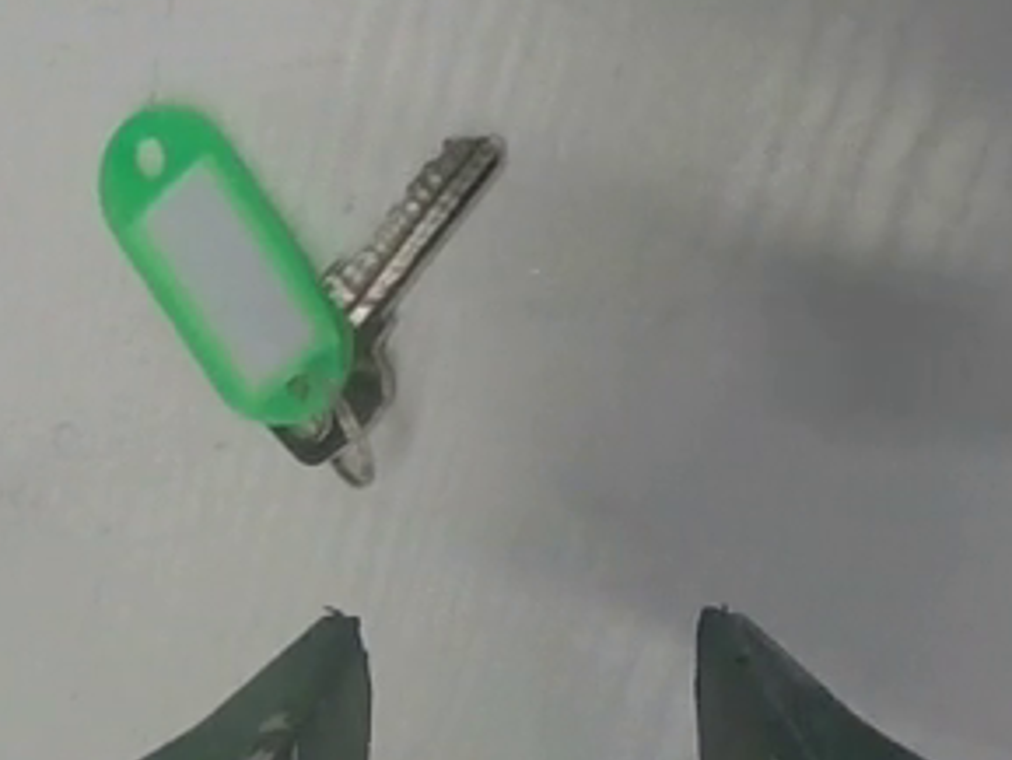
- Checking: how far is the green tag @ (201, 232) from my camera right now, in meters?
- ~0.191m.
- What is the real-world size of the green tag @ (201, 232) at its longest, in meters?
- ~0.050m.
